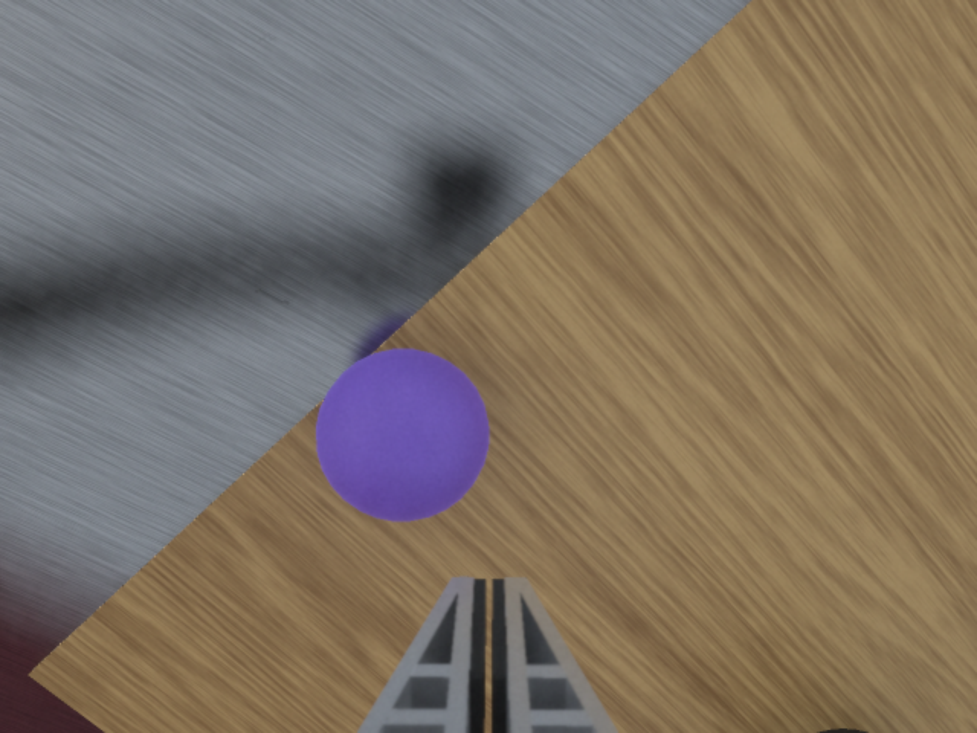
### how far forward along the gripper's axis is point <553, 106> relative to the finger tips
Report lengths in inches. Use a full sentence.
The approach-axis offset between the TCP and point <553, 106> is 3.2 in.

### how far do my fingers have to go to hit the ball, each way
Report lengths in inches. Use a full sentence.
Using the gripper's own axes, the move from the fingertips to the ball is 0.7 in to the left, 0.6 in up and 1.5 in forward.

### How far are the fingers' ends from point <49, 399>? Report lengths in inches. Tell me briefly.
Distance from the fingertips to point <49, 399>: 5.4 in.

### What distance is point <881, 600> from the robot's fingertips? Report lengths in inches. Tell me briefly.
The distance separating point <881, 600> from the fingertips is 5.9 in.

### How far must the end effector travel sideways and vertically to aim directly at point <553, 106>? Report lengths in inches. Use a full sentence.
To face point <553, 106> head-on, the hand should translate 0.6 in to the right and 3.3 in up.

